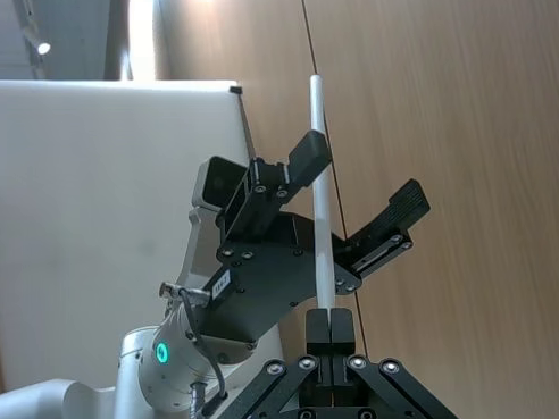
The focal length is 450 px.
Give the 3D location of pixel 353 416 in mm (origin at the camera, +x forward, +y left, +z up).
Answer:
(119, -20, -56)

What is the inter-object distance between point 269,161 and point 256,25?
0.277 metres

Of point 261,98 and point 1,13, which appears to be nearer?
point 261,98

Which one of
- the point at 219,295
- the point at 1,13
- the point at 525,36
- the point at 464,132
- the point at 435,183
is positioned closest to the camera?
the point at 219,295

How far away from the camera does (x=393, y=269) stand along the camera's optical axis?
1.978 ft

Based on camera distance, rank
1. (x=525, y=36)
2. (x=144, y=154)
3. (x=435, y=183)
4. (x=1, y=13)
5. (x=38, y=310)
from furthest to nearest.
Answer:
(x=1, y=13), (x=144, y=154), (x=38, y=310), (x=435, y=183), (x=525, y=36)

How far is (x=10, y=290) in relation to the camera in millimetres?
831

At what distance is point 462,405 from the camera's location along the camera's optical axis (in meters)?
0.515

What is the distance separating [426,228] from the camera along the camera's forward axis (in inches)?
20.97

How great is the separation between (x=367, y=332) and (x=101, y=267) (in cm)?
53.8

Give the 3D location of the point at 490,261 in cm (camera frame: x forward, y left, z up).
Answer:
(45.2, -21.9, -5.4)

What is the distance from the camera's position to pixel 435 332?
541mm

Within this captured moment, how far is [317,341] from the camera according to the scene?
153 mm

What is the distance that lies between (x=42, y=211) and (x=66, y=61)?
3218 mm

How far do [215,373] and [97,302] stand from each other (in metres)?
0.688

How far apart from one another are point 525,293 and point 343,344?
344 mm

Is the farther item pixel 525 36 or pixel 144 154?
pixel 144 154

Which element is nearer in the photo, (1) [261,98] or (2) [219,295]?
(2) [219,295]

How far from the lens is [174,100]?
0.987 meters

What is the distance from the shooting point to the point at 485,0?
0.418 metres

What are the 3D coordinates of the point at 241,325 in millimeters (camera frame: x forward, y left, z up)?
(273, 23, -71)

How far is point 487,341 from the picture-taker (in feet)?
1.532

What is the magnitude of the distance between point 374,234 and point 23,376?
832 millimetres
